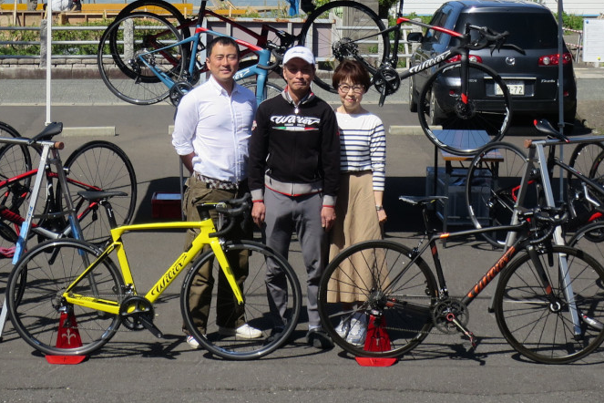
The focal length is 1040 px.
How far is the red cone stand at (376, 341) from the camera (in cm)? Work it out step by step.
Endpoints: (376, 315), (376, 367)
Actual size ≈ 29.3 cm
Size in pixels = 367 - 315 = 52 px
Distance from the camera = focal length * actual size / size in pixels = 1040 * 29.3 / 52 = 586.0 cm
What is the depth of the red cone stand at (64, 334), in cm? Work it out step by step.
Endpoints: (62, 310), (62, 364)
Actual size ≈ 30.5 cm
Size in pixels = 364 - 310 = 54 px
Distance from the camera = focal length * actual size / size in pixels = 1040 * 30.5 / 54 = 587.4 cm
